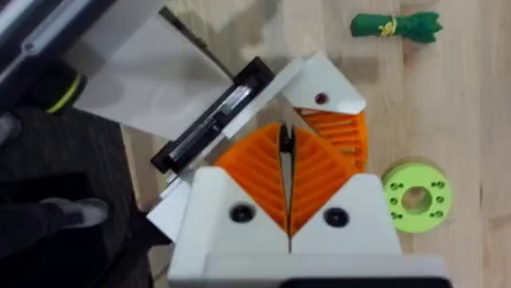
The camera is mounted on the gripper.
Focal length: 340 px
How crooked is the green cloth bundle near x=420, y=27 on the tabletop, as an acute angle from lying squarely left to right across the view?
0 deg.

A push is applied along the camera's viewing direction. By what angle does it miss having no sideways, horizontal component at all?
14 deg.

